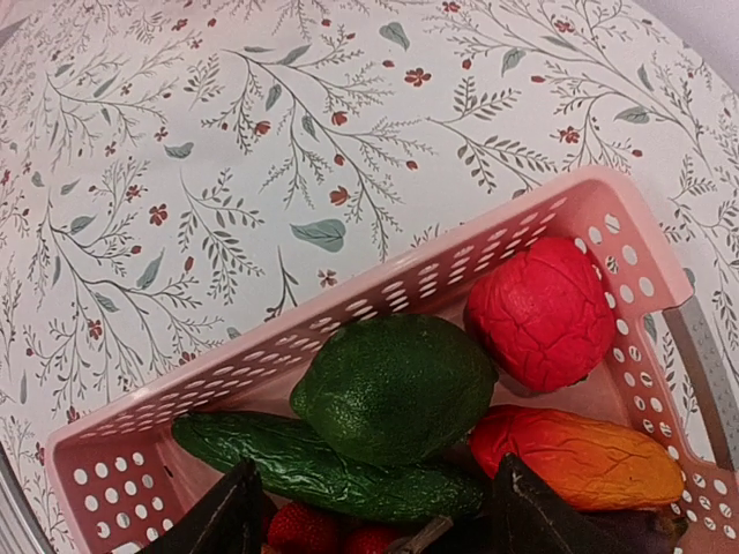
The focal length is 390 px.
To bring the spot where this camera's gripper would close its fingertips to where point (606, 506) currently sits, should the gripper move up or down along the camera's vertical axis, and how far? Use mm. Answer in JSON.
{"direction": "down", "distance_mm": 54}

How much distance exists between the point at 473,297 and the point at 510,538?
112mm

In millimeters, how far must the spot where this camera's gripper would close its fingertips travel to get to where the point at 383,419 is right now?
46

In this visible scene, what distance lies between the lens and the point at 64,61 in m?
0.309

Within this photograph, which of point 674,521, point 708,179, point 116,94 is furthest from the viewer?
point 116,94

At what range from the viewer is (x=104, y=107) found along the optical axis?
277 mm

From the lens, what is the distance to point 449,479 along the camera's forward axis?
0.529ft

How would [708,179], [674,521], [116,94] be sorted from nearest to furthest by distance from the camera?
[674,521] → [708,179] → [116,94]

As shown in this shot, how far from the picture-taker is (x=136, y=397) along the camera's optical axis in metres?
0.132

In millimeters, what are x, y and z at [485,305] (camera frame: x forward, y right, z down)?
(161, 48, 13)

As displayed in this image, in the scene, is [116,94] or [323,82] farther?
[116,94]

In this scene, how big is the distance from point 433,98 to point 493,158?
5.7 cm

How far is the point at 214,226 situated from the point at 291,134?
7.8 centimetres

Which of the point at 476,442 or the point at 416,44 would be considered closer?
the point at 476,442

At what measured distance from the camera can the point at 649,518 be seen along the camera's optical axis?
131 mm

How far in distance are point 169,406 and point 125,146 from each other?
0.219m

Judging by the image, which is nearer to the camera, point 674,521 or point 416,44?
point 674,521

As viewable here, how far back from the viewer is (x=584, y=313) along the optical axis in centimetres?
14.0

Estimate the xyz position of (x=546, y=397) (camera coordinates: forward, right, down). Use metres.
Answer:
(0.188, 0.093, 0.066)

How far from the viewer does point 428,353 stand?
146 millimetres

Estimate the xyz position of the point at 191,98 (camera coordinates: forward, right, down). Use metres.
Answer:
(0.262, -0.139, -0.136)

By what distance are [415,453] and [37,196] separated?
14.89 inches

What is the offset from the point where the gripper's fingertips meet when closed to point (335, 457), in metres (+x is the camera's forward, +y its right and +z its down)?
(0.068, -0.017, 0.029)

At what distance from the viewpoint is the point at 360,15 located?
260 millimetres

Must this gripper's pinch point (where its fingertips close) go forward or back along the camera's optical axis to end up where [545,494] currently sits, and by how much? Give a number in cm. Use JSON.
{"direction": "back", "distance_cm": 2.5}

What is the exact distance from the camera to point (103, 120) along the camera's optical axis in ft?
0.897

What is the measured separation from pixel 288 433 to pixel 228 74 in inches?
10.05
